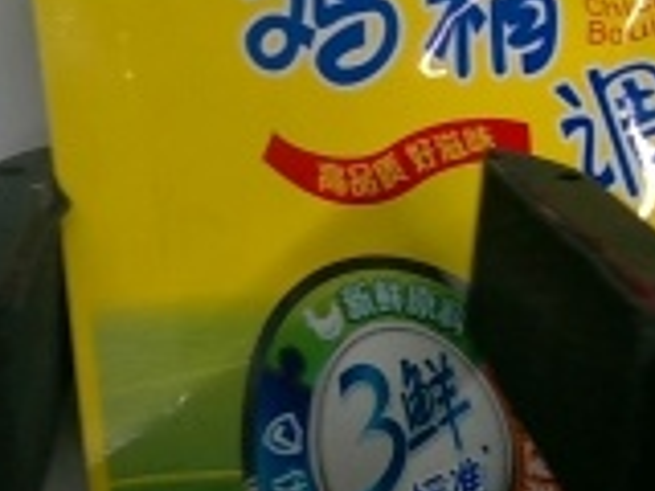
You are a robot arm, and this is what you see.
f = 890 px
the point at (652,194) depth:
12 cm
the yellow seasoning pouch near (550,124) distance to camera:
12 cm
